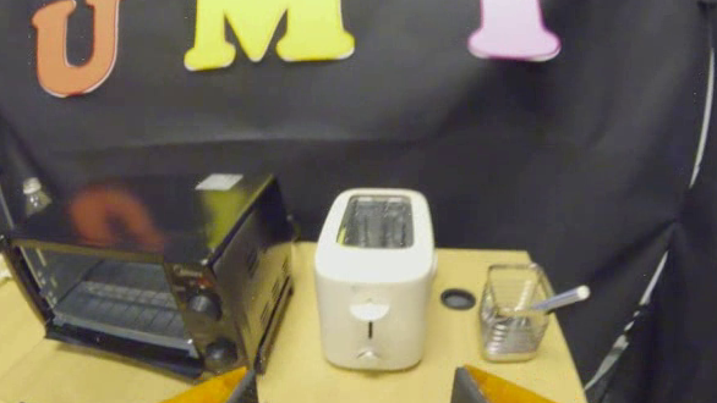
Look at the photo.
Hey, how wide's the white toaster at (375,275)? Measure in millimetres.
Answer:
roughly 116mm
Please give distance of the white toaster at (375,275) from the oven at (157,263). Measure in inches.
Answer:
roughly 8.2in
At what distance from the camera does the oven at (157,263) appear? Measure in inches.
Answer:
roughly 13.2in
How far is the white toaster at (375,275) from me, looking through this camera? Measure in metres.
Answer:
roughly 0.378m
